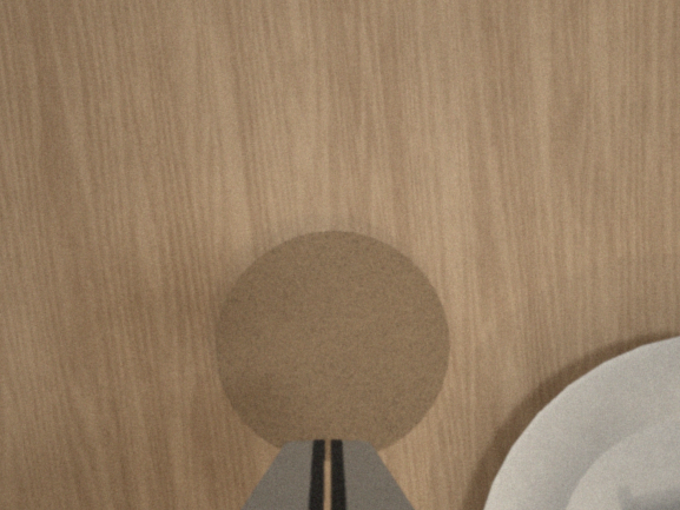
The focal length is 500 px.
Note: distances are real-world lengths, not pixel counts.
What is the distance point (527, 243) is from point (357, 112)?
0.09 metres

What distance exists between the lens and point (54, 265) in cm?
20.3

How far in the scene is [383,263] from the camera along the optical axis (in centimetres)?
20.1

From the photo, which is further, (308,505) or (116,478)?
(116,478)

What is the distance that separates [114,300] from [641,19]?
242 millimetres

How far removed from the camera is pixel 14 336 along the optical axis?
205mm

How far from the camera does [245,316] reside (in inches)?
7.93

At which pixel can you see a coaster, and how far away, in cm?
(332,342), 20.3 cm

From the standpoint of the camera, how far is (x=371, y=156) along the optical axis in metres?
0.20

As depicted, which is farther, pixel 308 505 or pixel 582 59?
pixel 582 59

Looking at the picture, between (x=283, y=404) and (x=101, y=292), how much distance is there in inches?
3.42

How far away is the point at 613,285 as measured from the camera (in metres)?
0.21

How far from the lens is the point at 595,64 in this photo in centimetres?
20.0

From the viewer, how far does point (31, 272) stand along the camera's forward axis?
0.665ft

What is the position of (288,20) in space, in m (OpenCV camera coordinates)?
(-0.020, -0.092, 0.197)

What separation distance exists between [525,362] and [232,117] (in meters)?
0.16

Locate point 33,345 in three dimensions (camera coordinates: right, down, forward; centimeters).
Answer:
(-12.5, 3.7, 20.5)
